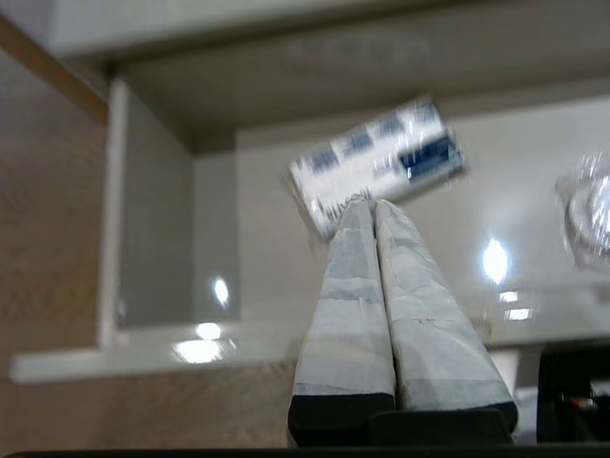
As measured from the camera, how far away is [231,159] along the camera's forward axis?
0.574 m

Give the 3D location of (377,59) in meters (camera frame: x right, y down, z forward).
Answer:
(0.078, -0.182, 0.441)

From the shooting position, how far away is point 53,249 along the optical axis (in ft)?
3.526

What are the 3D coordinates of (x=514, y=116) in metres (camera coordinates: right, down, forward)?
(0.266, -0.143, 0.508)

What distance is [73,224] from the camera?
1.083 meters

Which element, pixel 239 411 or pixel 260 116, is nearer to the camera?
pixel 260 116

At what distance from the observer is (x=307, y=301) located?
0.497m

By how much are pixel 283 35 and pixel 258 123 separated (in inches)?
7.24

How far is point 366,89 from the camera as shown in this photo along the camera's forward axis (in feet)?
1.647

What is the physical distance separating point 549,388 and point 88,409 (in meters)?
0.918

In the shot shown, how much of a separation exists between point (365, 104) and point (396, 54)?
0.106 metres

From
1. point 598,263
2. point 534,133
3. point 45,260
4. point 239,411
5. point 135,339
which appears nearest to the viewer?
point 135,339

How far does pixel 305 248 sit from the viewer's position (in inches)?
20.38

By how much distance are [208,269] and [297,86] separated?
251 mm

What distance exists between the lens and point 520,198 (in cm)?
47.8

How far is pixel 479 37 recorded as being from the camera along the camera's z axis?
413 mm

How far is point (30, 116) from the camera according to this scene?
48.37 inches

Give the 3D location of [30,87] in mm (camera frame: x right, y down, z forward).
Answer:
(-791, -410, 1263)

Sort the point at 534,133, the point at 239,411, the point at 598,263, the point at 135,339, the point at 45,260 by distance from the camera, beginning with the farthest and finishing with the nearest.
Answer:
the point at 45,260 > the point at 239,411 > the point at 534,133 > the point at 598,263 > the point at 135,339

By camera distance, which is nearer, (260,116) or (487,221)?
(487,221)

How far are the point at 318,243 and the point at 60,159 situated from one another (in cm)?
94.7

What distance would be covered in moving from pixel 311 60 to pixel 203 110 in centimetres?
16.6

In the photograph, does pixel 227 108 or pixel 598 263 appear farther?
pixel 227 108
